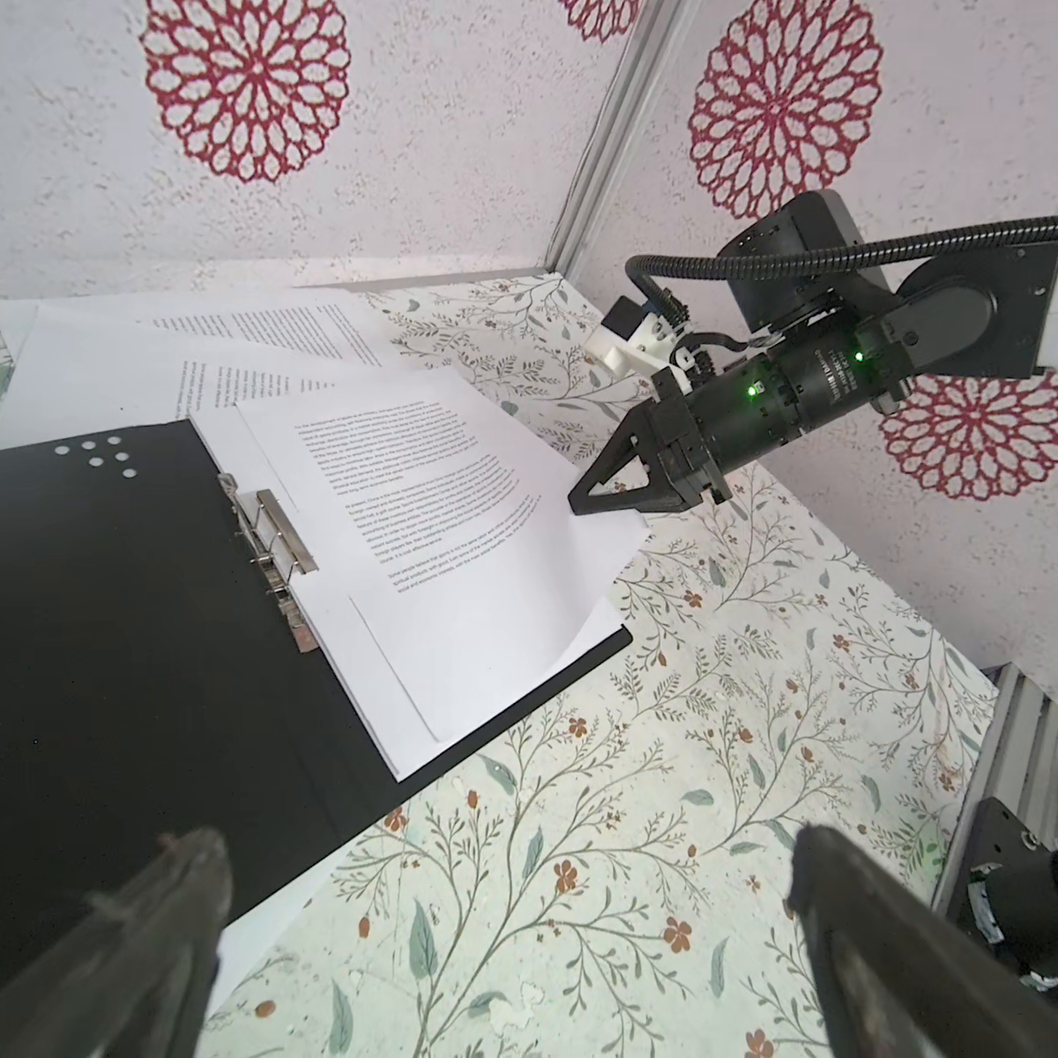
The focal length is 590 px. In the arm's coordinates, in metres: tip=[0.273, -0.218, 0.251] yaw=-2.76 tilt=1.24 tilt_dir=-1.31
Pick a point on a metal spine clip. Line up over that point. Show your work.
Metal spine clip: pixel (267, 526)
Going straight down, the gripper lands at: (328, 1027)
Gap right in the picture ~ -0.094 m
Gap up in the picture ~ 0.253 m
Picture right, in the arm's axes = (cos(yaw), sin(yaw)) = (cos(-2.76), sin(-2.76)) = (-0.928, -0.372)
Picture up, in the arm's axes = (-sin(yaw), cos(yaw)) = (0.372, -0.928)
Move = gap right * picture right + gap up * picture up = -0.094 * (-0.928, -0.372) + 0.253 * (0.372, -0.928) = (0.181, -0.200) m
Goal = tip + move = (0.273, -0.218) + (0.181, -0.200) = (0.454, -0.418) m
Length of the move = sqrt(0.181**2 + (-0.200)**2) = 0.270 m
Lined up before the move (within 0.02 m)? 0.270 >= 0.02, so no
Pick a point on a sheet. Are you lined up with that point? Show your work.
Sheet: pixel (426, 487)
Going straight down, the gripper lands at: (328, 1027)
Gap right in the picture ~ 0.009 m
Gap up in the picture ~ 0.329 m
Picture right, in the arm's axes = (cos(yaw), sin(yaw)) = (cos(-2.76), sin(-2.76)) = (-0.928, -0.372)
Picture up, in the arm's axes = (-sin(yaw), cos(yaw)) = (0.372, -0.928)
Move = gap right * picture right + gap up * picture up = 0.009 * (-0.928, -0.372) + 0.329 * (0.372, -0.928) = (0.114, -0.309) m
Goal = tip + move = (0.273, -0.218) + (0.114, -0.309) = (0.387, -0.527) m
Length of the move = sqrt(0.114**2 + (-0.309)**2) = 0.329 m
Lined up (within 0.02 m)? 0.329 >= 0.02, so no
